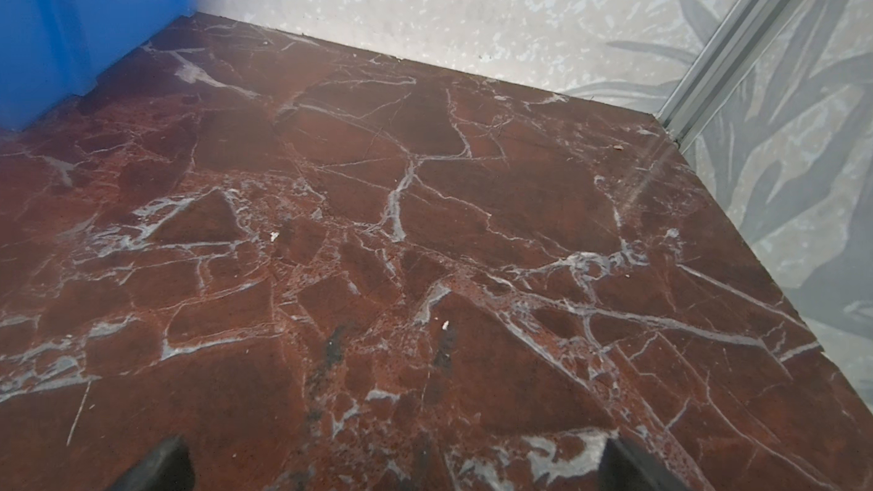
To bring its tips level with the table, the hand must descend 8 cm.
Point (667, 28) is 7 cm above the table.
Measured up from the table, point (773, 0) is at 11 cm.
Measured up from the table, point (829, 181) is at 4 cm.
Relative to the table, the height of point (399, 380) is 0 cm.
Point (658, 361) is 0 cm above the table.
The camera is 18 cm above the table.
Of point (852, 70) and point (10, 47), point (852, 70) is higher.
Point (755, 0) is 11 cm above the table.
